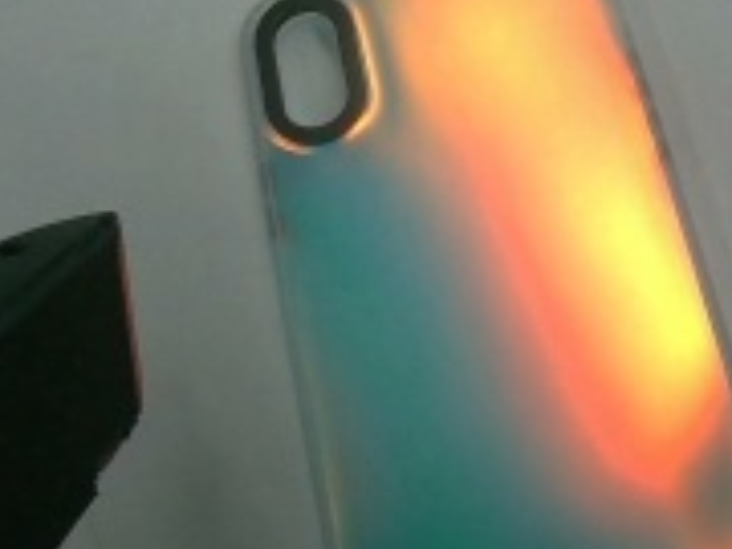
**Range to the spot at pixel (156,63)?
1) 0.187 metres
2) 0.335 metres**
1

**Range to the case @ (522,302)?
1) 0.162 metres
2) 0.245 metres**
1

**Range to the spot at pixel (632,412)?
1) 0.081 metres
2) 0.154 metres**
2

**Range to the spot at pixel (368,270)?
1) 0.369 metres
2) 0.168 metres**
2

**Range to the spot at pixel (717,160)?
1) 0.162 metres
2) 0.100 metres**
1

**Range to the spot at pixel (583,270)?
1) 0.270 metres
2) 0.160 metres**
2

